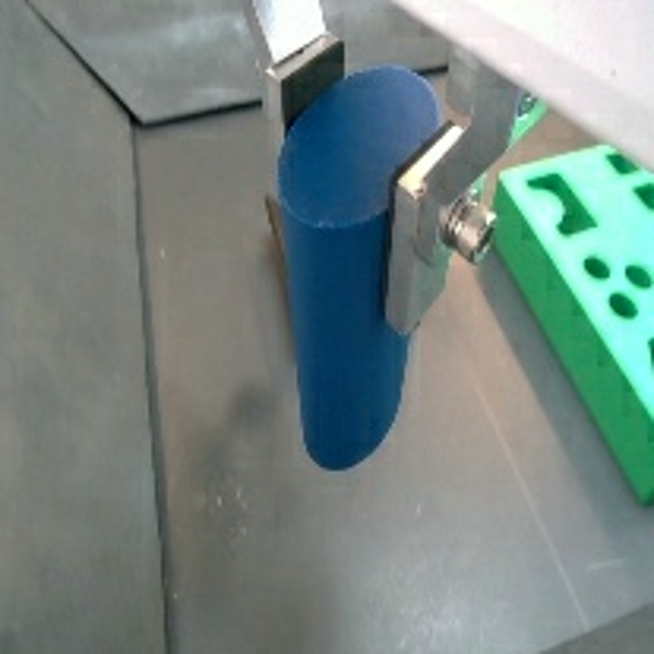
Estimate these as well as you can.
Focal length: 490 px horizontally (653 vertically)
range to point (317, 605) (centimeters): 30.8
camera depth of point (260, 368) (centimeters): 40.1
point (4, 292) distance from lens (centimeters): 33.0
